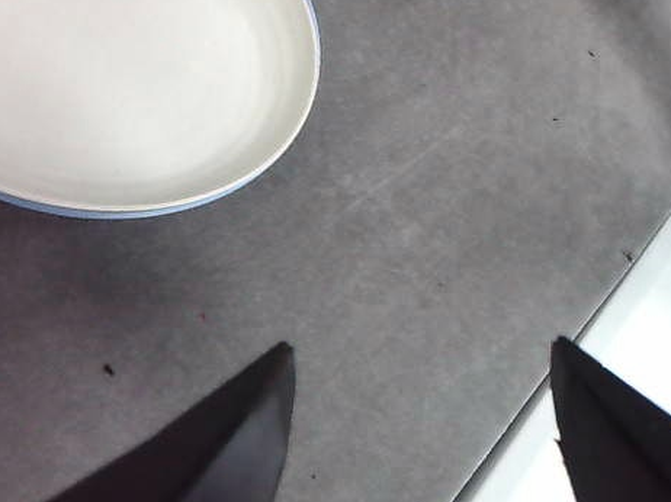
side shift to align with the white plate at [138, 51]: left by 0.133 meters
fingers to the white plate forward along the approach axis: 0.206 meters
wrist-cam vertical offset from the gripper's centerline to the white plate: up by 0.029 meters
